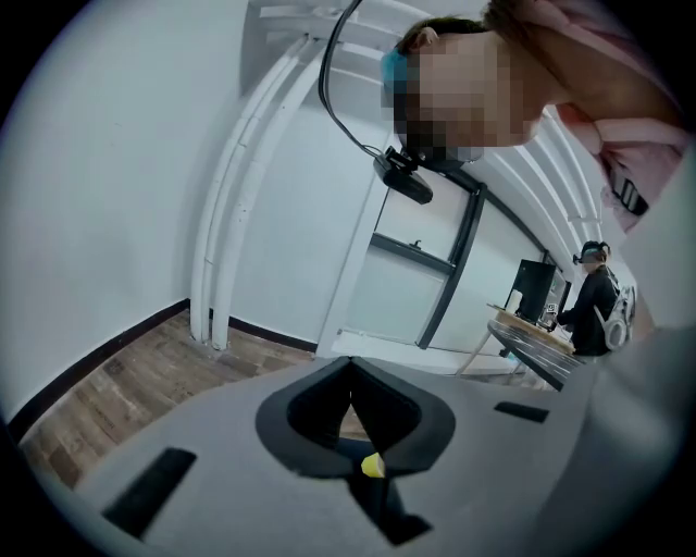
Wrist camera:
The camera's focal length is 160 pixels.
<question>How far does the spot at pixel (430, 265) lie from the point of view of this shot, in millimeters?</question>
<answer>1314 mm</answer>
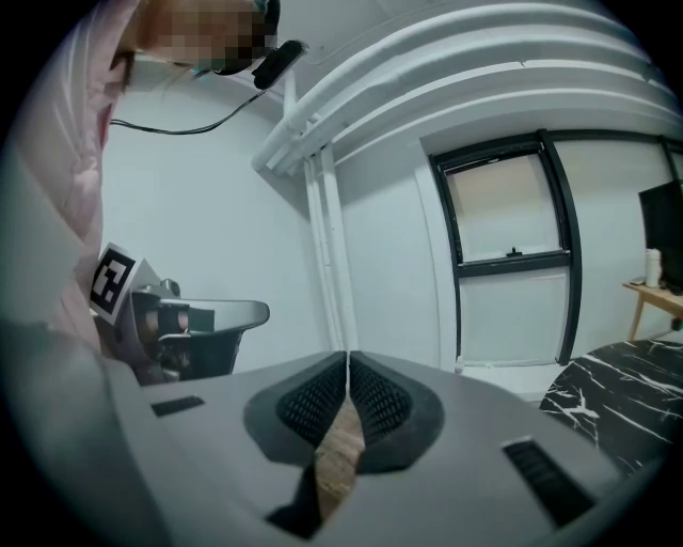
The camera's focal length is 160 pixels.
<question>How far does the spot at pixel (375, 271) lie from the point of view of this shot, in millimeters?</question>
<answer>1156 mm</answer>
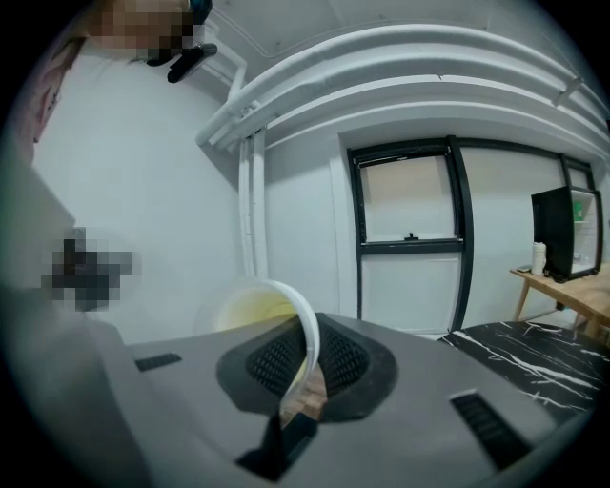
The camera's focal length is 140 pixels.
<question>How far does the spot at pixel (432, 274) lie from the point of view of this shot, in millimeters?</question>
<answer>962 mm</answer>
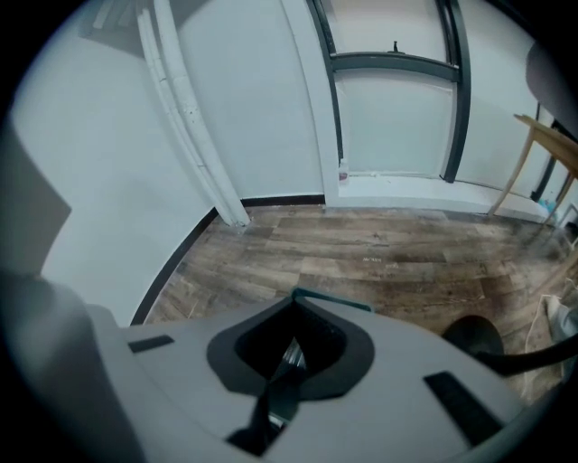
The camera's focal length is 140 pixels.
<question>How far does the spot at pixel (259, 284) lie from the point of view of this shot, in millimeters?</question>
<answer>628 mm</answer>
